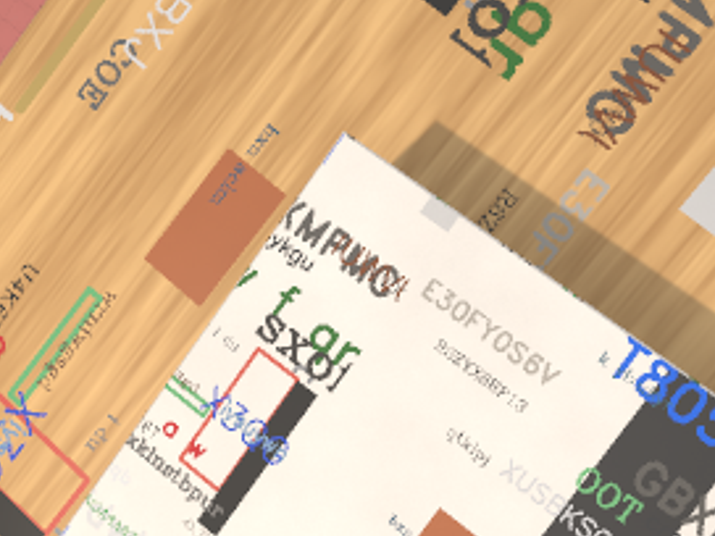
From where the picture was taken, the box at (461, 500) is about 29.4 centimetres away.
From the viewpoint of this photo, the spot at pixel (629, 166) is 35.0 centimetres away.
Depth-wise, of the spot at pixel (571, 32) and the spot at pixel (369, 208), the nearer is the spot at pixel (369, 208).
